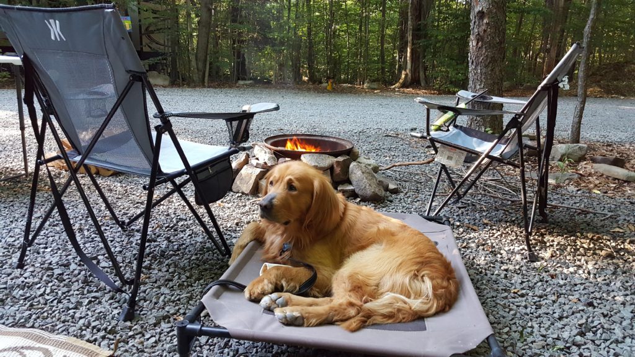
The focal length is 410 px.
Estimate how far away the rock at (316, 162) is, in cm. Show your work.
Edges: (301, 155), (332, 165)
True span ≈ 32.7 cm
Span in pixels = √((332 − 301)² + (165 − 155)²) = 33 px
Distance from the camera = focal length × true span / span in pixels = 410 × 32.7 / 33 = 406.3 cm
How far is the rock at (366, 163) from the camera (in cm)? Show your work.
Edges: (358, 157), (379, 170)
True span ≈ 27.2 cm
Span in pixels = √((379 − 358)² + (170 − 157)²) = 25 px
Distance from the camera = focal length × true span / span in pixels = 410 × 27.2 / 25 = 446.1 cm
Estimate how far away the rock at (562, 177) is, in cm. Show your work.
Edges: (548, 176), (580, 176)
True span ≈ 37.4 cm
Span in pixels = 580 − 548 = 32 px
Distance from the camera = focal length × true span / span in pixels = 410 × 37.4 / 32 = 479.2 cm
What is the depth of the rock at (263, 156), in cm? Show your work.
Edges: (253, 150), (277, 162)
True span ≈ 27.2 cm
Span in pixels = √((277 − 253)² + (162 − 150)²) = 27 px
Distance from the camera = focal length × true span / span in pixels = 410 × 27.2 / 27 = 413.0 cm
